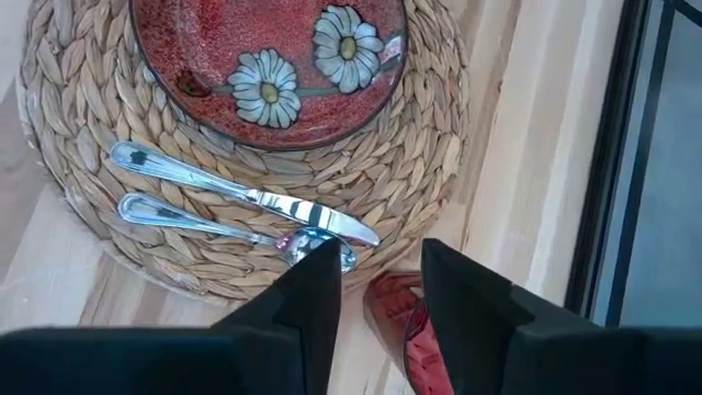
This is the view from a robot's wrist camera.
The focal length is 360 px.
(1) In image coordinates where x increases rightward, what sign, positive or negative, does the horizontal displacement from the silver knife located at [242, 192] to the small red cup located at [397, 316] have?
Solution: Positive
(2) After a vertical flip (top swapped with bottom), which half of the image would the silver knife located at [242, 192] be in, left or right?
Solution: Left
(3) Suppose the photo is turned upside down. Does the silver knife located at [242, 192] end up nearer the top than the small red cup located at [397, 316]?
Solution: No
